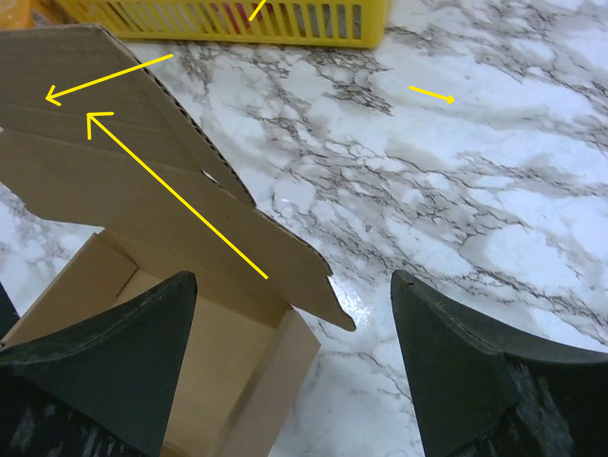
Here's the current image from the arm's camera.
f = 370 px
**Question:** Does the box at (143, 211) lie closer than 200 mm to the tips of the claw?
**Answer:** Yes.

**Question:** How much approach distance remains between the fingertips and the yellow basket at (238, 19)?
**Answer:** 333 mm.

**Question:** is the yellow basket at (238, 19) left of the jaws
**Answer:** Yes.

